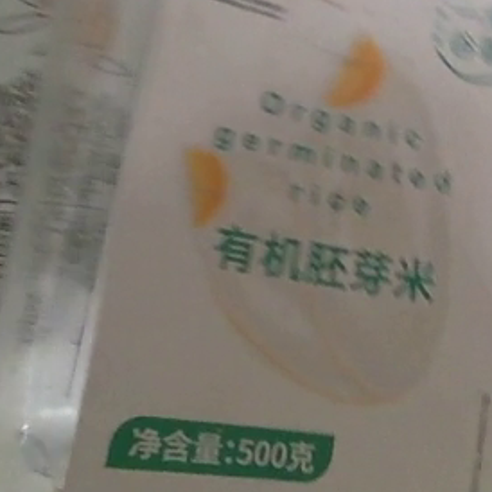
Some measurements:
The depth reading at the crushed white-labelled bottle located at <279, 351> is 9.2 cm.
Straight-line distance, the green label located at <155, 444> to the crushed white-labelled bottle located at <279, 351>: 1.9 cm.
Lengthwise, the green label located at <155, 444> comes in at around 2.8 cm.
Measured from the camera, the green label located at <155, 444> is 8.8 cm away.
